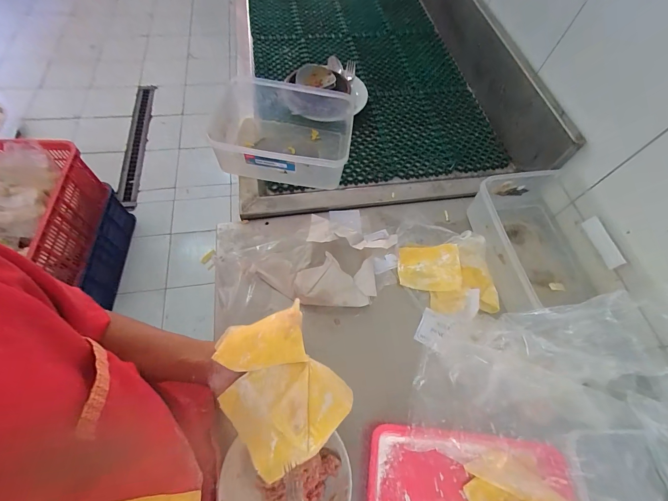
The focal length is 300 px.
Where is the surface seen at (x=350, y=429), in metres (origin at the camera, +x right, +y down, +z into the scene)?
(0.027, 0.285, 0.478)

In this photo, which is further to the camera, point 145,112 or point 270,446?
point 145,112

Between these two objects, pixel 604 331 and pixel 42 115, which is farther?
pixel 42 115

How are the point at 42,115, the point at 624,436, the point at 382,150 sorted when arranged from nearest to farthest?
the point at 624,436 → the point at 382,150 → the point at 42,115

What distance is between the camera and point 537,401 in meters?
0.47

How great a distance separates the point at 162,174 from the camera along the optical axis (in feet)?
5.64

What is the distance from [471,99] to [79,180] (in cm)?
142.3

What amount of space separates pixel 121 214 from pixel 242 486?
1471mm

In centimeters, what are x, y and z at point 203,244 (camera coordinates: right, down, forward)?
(-66.4, -3.2, 152.5)

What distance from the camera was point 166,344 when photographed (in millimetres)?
400

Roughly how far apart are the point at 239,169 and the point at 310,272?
28.3 cm

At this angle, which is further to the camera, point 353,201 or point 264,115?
point 264,115

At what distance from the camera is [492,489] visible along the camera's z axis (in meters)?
0.45

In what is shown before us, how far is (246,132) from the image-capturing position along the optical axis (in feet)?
2.40

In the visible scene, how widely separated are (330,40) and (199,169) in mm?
1134

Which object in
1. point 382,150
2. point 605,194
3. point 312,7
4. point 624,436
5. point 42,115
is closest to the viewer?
point 624,436

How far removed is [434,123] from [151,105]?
2055 mm

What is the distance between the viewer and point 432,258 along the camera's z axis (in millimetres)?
598

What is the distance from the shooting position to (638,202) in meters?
0.52

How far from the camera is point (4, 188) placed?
3.741 ft

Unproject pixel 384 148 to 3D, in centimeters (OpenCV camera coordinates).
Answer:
(12.8, -25.7, 75.3)

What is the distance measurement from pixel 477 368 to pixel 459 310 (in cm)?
10.5

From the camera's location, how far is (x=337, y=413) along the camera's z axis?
348 millimetres
